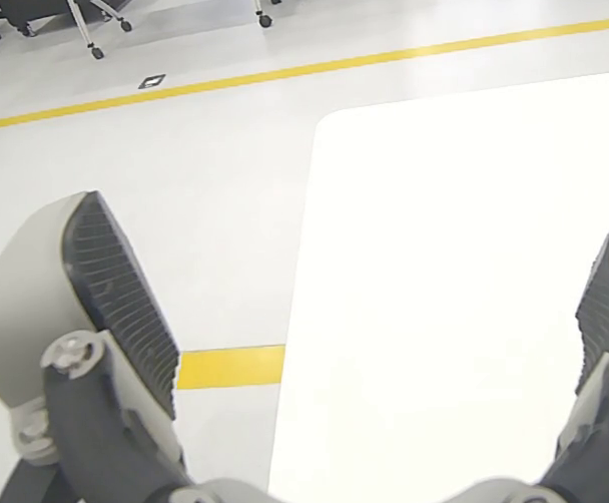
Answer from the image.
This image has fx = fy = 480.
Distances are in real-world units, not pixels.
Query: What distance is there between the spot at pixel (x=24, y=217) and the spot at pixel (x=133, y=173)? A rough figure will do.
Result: 423 mm
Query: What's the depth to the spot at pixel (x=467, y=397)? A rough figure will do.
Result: 289 mm
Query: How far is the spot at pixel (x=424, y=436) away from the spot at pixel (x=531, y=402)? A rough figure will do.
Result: 67 mm
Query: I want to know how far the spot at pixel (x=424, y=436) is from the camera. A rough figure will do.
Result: 283 mm
